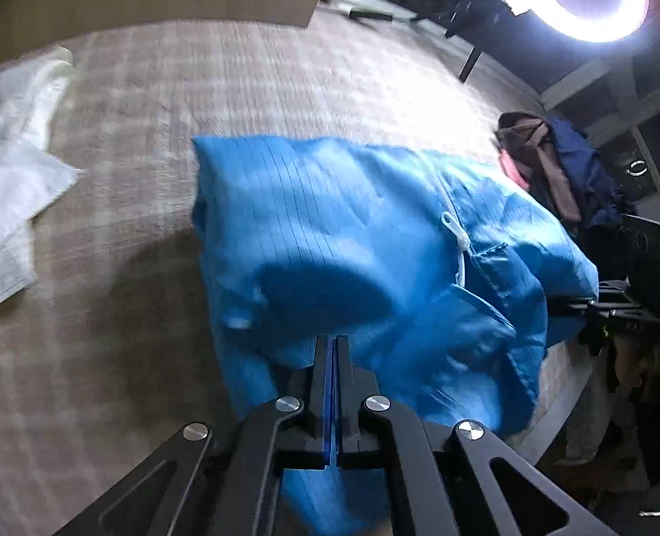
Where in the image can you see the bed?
(145, 99)

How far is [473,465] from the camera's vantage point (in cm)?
4.8

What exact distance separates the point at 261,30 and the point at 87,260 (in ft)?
0.89

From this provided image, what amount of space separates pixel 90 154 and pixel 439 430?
23.3cm

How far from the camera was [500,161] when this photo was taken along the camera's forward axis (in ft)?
1.15

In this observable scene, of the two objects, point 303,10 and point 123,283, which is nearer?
point 123,283

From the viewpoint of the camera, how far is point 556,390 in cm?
28.8

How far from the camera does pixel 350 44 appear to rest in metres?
0.28

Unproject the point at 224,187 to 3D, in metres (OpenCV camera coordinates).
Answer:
(-0.043, -0.032, 0.112)

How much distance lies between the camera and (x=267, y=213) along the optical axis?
0.383ft

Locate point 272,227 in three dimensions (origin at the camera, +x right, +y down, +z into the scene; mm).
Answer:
(-23, -16, 116)

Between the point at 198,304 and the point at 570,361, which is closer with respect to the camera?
the point at 198,304

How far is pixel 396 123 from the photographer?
0.27m

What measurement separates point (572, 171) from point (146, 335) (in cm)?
48.8

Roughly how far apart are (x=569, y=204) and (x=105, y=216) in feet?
1.54

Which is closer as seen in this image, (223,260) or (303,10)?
(223,260)

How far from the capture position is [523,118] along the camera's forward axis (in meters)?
0.34

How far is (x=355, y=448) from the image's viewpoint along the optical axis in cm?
6.1
